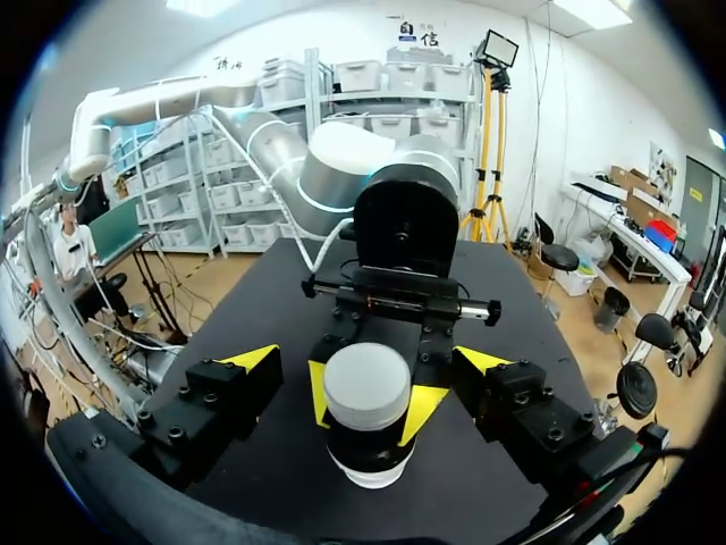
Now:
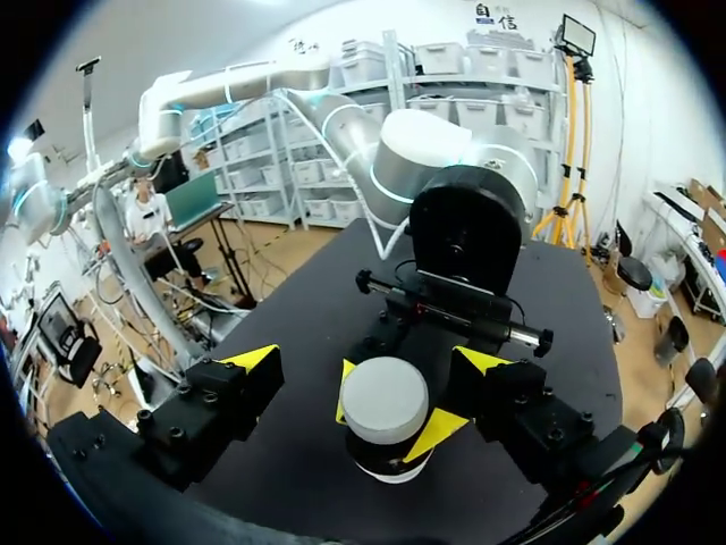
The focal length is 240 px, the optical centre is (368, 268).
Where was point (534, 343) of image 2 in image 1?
[484, 314]
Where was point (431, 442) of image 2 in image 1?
[417, 423]
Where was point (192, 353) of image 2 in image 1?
[134, 398]
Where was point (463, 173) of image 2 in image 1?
[401, 169]
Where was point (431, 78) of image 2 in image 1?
[348, 96]
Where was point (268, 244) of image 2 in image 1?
[189, 276]
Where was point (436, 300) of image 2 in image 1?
[386, 289]
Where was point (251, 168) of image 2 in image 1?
[169, 195]
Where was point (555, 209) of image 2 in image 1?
[471, 211]
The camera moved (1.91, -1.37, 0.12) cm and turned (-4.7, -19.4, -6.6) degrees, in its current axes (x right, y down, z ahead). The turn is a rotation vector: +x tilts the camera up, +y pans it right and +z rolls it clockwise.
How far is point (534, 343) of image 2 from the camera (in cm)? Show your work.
In image 1: (484, 314)
Lens distortion: too large to triangulate
Depth by eye: about 11.7 cm
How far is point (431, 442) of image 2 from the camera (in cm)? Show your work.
In image 1: (417, 423)
Lens distortion: too large to triangulate
Depth by eye: about 9.5 cm
